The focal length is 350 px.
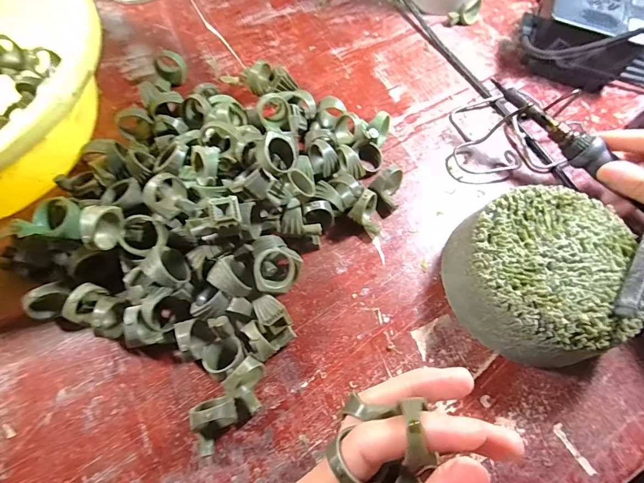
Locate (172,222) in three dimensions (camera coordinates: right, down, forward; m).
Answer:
(-0.094, -0.012, 0.222)

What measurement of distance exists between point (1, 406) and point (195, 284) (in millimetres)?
121

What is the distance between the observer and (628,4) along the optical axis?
29.0cm

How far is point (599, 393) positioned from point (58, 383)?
1.052 ft

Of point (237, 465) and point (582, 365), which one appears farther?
point (582, 365)

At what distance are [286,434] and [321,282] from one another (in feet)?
0.298

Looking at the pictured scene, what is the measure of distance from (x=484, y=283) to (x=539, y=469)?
10.8 centimetres

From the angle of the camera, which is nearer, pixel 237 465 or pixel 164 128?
pixel 237 465

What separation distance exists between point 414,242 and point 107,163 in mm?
209

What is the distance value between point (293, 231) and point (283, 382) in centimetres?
9.3

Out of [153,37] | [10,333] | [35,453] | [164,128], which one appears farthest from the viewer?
[153,37]

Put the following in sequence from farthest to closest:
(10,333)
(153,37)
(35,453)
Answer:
(153,37)
(10,333)
(35,453)

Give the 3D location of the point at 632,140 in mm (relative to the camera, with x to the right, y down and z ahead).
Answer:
(201, -65, 227)

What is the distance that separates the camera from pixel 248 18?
332 millimetres

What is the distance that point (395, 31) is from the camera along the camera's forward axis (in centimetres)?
33.6

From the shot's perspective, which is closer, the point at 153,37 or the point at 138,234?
the point at 138,234

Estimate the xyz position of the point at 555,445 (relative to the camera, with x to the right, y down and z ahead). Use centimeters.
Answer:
(13.4, 11.7, 20.1)

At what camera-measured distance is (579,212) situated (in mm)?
212

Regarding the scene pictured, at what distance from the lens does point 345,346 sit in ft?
0.714

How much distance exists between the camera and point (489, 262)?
0.662 feet

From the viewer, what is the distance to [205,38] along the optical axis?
1.046 feet

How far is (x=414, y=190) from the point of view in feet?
0.878

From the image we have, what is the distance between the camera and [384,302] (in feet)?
0.754
